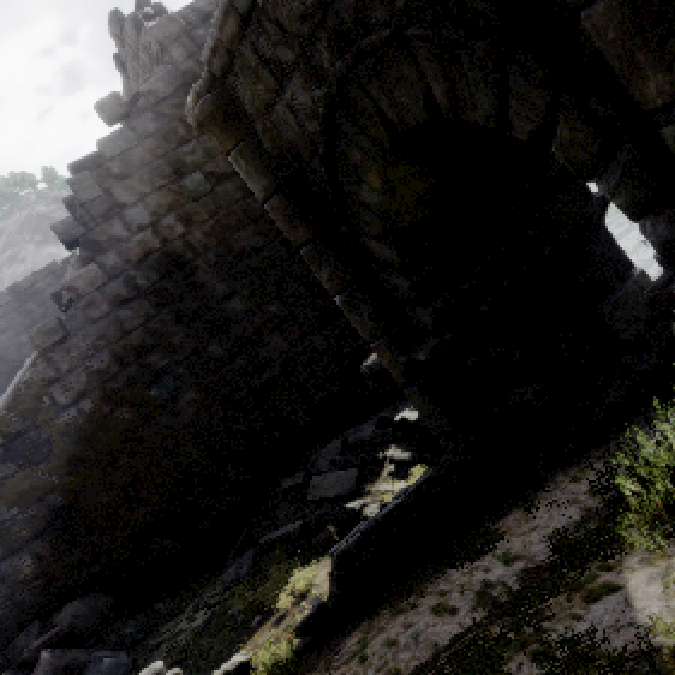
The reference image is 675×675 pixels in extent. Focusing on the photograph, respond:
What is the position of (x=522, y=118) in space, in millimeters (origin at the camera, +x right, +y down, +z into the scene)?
(1159, -1378, 4575)

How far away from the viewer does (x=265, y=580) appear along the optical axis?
9.91 m

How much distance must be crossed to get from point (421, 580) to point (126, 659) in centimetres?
469

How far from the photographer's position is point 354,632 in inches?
282

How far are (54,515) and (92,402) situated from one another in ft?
5.25

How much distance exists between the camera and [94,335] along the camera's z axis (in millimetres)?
12815

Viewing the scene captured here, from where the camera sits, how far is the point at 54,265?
3158 cm

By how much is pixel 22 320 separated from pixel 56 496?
20328 millimetres

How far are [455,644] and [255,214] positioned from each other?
8714 millimetres

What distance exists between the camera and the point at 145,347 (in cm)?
1297

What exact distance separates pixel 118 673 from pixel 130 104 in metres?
8.37

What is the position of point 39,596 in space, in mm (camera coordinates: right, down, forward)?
(-3932, 3437, 12572)

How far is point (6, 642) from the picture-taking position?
12.4 metres

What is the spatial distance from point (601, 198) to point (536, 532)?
12.4 ft

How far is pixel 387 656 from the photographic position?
6.47 meters

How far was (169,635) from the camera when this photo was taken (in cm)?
1101

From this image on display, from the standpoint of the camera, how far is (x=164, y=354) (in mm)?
13016

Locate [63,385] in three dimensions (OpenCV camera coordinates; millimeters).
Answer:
(-3870, 560, 12724)
